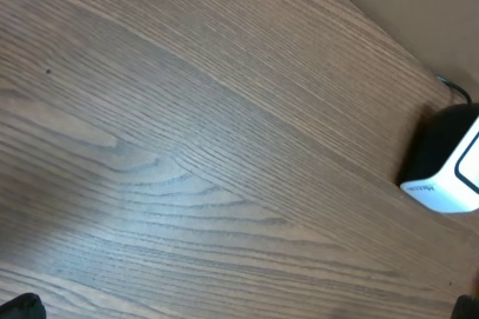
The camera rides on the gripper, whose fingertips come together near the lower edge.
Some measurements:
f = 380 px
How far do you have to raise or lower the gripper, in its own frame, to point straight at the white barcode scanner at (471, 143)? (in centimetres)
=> 7.2 centimetres down
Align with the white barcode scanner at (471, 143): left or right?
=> right
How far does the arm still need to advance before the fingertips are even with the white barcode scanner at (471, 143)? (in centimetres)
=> 31.9 centimetres
